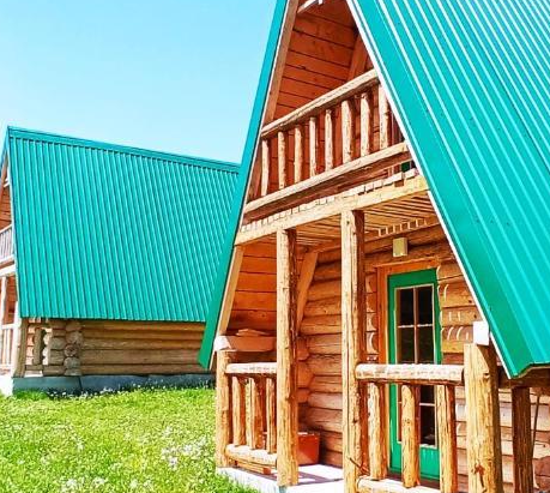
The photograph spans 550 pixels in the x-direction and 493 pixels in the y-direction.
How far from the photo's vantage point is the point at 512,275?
682 centimetres

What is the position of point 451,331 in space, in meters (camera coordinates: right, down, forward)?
(2.06, 0.98, 9.27)

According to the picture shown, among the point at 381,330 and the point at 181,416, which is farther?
the point at 181,416

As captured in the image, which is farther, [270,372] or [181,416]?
[181,416]

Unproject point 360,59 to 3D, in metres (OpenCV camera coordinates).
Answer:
(1.18, -2.61, 10.83)

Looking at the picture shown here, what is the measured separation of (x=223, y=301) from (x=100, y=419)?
716 centimetres

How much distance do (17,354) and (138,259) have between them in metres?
4.06

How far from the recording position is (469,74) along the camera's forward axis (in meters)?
8.38

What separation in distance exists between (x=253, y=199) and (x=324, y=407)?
3.29 metres

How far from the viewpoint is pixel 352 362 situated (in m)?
8.30

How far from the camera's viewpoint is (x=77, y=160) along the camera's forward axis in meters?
25.6

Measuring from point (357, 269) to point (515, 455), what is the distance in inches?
95.9

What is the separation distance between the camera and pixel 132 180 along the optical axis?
26210mm

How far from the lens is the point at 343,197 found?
28.6ft

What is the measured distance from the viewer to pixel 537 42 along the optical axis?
1004cm

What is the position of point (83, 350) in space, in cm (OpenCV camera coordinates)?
(-516, 277, 2289)

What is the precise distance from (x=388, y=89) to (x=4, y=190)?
21.0 metres

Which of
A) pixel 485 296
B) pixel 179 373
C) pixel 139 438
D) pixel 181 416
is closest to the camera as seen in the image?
pixel 485 296

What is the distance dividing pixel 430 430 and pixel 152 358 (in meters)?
14.9

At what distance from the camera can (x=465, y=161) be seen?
738 centimetres

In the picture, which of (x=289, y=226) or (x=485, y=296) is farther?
(x=289, y=226)

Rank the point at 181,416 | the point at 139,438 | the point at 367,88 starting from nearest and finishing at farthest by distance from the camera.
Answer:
the point at 367,88, the point at 139,438, the point at 181,416

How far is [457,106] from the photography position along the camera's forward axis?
309 inches
